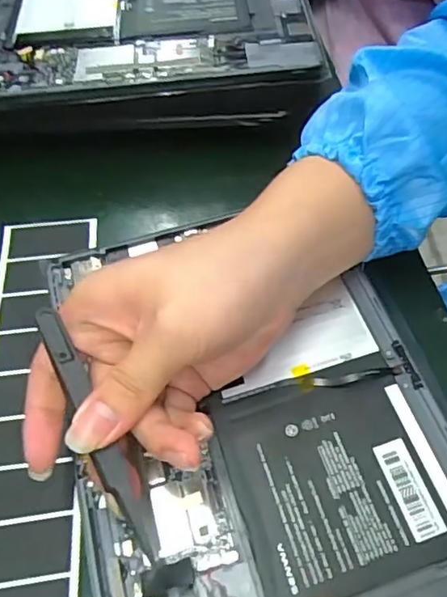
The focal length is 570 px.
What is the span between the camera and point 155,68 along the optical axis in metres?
0.388

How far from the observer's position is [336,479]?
0.247 metres

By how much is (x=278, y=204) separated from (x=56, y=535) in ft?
0.606

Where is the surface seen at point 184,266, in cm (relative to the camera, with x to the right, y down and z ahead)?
(-1.5, -1.3, 23.4)

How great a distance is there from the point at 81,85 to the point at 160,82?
2.03 inches

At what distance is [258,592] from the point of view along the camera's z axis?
0.227m

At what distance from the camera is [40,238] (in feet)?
1.255

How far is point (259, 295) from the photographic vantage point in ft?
0.772

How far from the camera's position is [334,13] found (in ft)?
2.296

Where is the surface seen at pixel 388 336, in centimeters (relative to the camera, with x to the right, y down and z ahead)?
(8.6, 2.0, 28.6)

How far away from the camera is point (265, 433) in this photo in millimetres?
264

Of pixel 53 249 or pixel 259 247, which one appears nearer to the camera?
pixel 259 247

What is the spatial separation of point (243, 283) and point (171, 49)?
0.803ft

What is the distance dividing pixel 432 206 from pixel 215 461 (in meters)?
0.167

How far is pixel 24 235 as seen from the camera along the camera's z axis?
1.259 ft

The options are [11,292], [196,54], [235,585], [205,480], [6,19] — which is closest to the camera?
[235,585]

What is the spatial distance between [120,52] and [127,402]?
0.911 ft

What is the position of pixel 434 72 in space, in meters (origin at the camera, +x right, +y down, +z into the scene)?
(0.114, -0.122, 0.295)

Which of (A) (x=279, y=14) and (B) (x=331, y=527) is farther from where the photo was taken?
(A) (x=279, y=14)

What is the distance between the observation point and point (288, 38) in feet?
1.304

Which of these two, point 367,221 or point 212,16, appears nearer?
point 367,221

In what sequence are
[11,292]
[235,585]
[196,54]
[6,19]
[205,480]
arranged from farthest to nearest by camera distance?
[6,19] → [196,54] → [11,292] → [205,480] → [235,585]

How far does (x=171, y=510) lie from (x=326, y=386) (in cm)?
9.1
